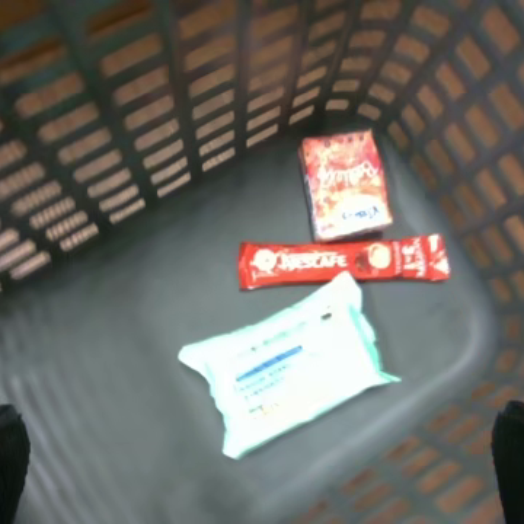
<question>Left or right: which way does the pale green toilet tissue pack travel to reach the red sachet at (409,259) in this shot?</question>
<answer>right</answer>
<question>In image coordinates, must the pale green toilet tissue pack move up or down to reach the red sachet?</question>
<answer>up</answer>
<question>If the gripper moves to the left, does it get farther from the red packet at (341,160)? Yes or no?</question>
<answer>yes</answer>
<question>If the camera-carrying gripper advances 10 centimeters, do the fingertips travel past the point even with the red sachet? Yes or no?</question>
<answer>no</answer>
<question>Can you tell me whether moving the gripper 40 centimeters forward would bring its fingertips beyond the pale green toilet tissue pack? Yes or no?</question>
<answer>yes</answer>
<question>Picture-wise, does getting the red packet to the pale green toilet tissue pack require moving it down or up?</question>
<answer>down</answer>
